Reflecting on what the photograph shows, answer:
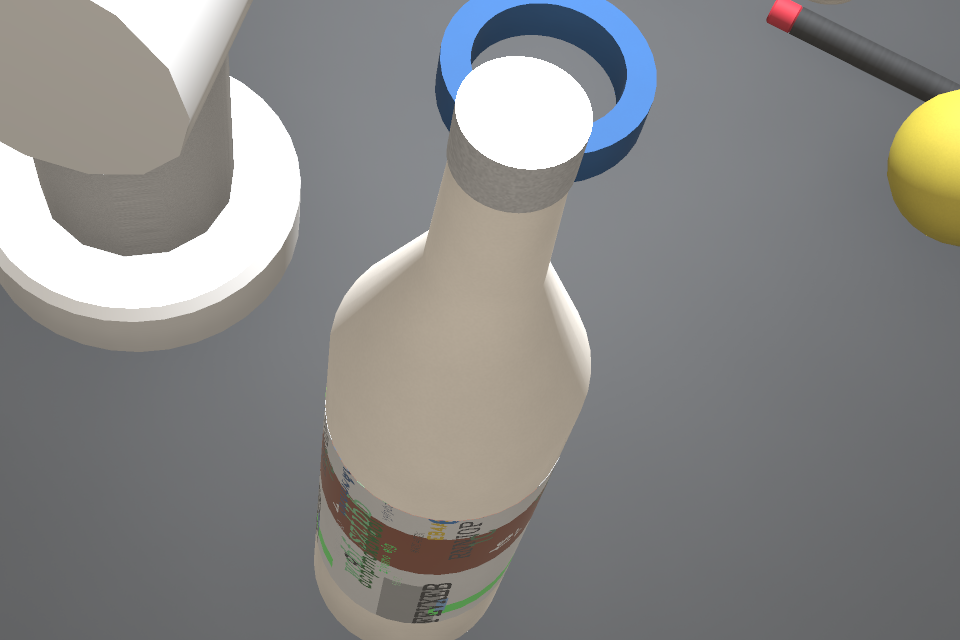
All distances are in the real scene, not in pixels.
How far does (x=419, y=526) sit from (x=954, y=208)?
1.088 feet

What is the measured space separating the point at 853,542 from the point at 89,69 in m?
0.37

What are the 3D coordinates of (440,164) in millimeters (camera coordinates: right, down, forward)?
(-19, -74, 651)

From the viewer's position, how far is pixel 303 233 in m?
0.62

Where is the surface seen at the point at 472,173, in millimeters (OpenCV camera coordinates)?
(-2, -32, 296)

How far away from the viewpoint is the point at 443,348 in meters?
0.35

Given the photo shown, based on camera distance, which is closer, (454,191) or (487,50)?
(454,191)

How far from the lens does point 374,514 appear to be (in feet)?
1.38

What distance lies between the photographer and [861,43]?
0.70m

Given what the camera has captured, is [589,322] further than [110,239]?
Yes

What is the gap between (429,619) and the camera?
0.50 m

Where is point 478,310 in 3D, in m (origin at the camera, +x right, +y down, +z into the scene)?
(0.000, -0.002, 0.340)

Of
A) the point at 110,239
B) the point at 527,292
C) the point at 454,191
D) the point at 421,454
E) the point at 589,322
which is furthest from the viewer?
the point at 589,322

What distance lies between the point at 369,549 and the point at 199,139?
0.17 meters

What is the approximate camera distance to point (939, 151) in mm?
619

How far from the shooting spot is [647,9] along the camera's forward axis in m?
0.71

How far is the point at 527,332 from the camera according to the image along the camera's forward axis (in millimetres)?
351

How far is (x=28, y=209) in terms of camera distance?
22.47 inches

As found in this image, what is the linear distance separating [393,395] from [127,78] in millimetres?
142

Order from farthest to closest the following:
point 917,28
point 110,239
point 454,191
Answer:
point 917,28
point 110,239
point 454,191

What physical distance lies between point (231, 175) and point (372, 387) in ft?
0.79

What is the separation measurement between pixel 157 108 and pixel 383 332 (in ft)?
0.42
